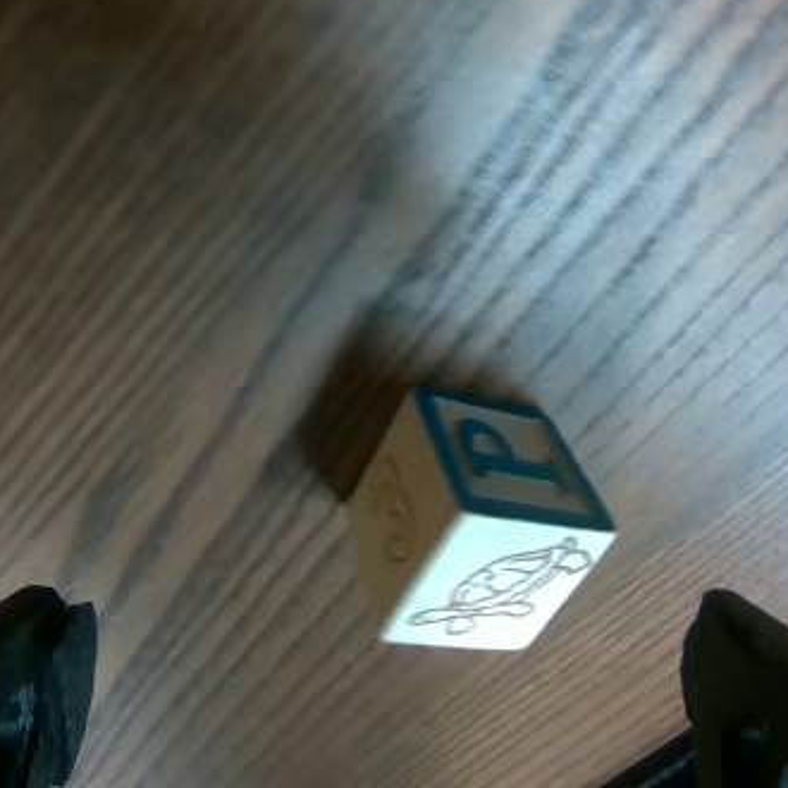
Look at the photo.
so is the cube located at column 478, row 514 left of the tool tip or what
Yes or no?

no

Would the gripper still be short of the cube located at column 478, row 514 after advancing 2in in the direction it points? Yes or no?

no

